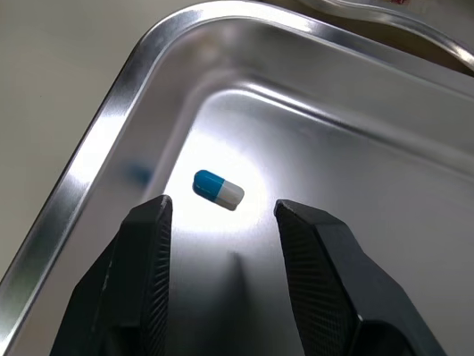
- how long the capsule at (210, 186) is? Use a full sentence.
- The overall length of the capsule at (210, 186) works out to 2.0 cm.
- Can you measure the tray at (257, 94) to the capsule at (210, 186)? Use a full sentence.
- In the real scene, the tray at (257, 94) and the capsule at (210, 186) are separated by 4.9 cm, point to point.
